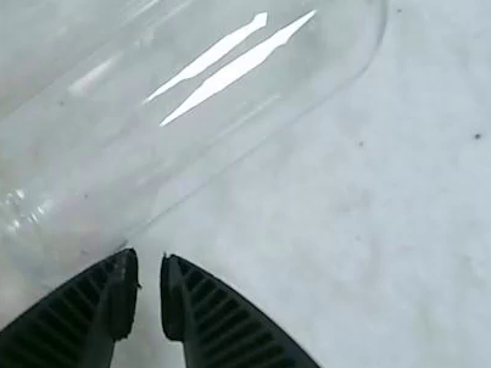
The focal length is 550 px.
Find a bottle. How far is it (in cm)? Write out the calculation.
Position in the image: (271, 18)
Edge pixels: (156, 1), (257, 135)
Apparent size = sqrt((257 - 156)^2 + (135 - 1)^2) = 168 px
Real size: about 4.6 cm
Depth = focal length * real size / apparent size = 550 * 4.6 / 168 = 15.1 cm
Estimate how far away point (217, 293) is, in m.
0.120
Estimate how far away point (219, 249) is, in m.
0.145
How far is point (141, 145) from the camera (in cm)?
14.8
